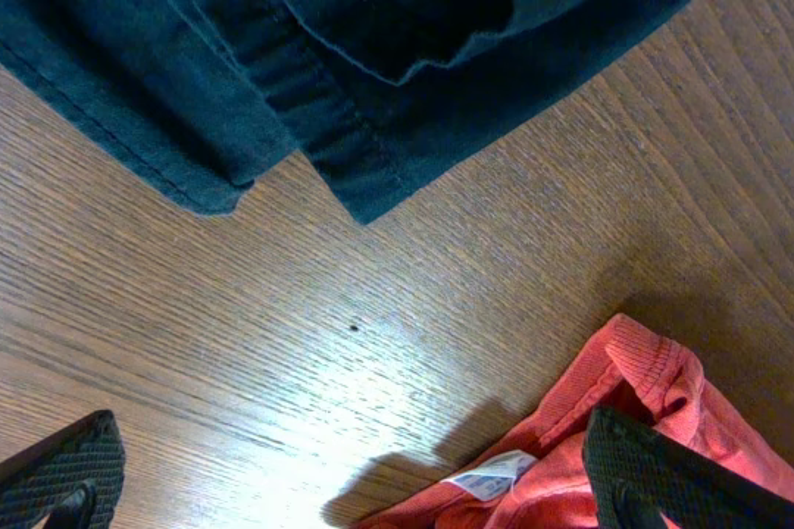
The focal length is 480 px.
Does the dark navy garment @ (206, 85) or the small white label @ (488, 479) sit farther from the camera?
The small white label
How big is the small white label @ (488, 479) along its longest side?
3.4 centimetres
